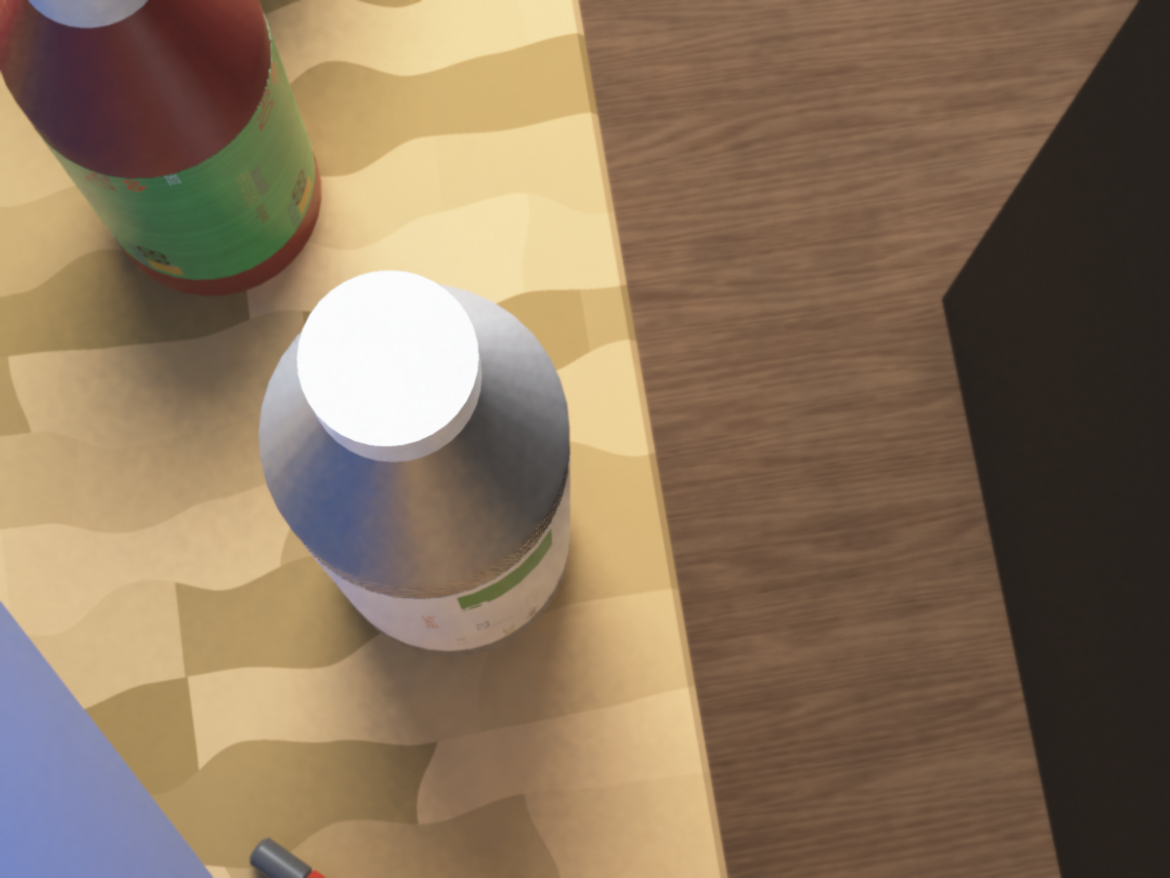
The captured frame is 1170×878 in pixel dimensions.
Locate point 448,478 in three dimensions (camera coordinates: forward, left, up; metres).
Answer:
(0.346, 0.024, -0.007)

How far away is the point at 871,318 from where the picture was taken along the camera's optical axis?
1.44 meters

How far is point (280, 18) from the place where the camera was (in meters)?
0.53

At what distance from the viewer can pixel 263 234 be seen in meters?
0.49

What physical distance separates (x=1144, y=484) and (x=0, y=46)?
77.0 centimetres

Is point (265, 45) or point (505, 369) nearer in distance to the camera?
point (505, 369)

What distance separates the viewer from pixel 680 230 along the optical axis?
1.45 metres

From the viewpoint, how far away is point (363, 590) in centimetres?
39.3

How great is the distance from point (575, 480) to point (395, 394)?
19.0 centimetres

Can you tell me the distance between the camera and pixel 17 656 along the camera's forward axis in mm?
462

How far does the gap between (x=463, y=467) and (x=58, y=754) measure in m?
0.14

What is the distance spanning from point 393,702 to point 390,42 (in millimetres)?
181

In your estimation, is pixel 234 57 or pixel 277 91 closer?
pixel 234 57

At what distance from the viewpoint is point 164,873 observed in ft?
1.41

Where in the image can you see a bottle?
(423, 460)

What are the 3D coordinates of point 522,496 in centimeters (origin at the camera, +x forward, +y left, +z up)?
(36.4, 1.2, -1.1)

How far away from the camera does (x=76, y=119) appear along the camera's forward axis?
1.336 feet

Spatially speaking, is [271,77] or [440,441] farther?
[271,77]
